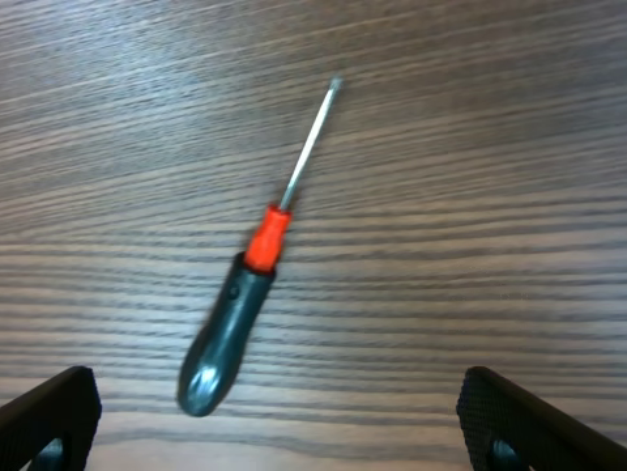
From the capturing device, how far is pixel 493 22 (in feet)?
0.46

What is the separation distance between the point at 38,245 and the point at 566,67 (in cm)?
21.0

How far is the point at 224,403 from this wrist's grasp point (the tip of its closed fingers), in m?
0.12

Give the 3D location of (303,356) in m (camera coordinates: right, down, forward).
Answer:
(-0.005, 0.053, 0.186)

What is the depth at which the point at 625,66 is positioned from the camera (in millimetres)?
142

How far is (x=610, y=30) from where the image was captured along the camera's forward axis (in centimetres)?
13.9

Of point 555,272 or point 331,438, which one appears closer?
point 555,272

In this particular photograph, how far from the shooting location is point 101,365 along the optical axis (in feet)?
0.63

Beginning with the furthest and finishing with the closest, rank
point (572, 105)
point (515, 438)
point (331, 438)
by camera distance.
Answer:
point (331, 438)
point (572, 105)
point (515, 438)

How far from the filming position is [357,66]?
14.4cm

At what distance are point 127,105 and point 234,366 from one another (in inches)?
4.31

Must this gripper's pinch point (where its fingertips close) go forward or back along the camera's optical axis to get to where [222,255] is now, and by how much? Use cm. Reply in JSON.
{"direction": "forward", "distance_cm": 7.6}

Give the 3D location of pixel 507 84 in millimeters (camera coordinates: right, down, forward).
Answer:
(64, -50, 145)

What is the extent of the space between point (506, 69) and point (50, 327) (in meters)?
0.21

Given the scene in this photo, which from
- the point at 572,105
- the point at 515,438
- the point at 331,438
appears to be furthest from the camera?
the point at 331,438

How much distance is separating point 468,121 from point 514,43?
0.03 meters

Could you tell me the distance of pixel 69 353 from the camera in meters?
0.19

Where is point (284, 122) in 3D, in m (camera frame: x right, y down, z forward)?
(-0.011, -0.040, 0.151)

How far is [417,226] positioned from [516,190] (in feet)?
0.12

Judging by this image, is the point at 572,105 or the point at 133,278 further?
the point at 133,278

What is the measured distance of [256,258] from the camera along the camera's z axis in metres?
0.15

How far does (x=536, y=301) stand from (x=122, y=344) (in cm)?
17.7

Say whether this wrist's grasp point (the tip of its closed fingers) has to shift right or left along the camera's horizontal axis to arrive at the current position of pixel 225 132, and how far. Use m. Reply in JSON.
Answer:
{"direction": "left", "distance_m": 0.024}

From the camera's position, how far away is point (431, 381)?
18.7cm

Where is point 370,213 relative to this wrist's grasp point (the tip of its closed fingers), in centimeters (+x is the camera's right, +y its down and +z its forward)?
(2.9, -4.2, 6.7)

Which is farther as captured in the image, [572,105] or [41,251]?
[41,251]

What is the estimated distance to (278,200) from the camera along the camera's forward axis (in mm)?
162
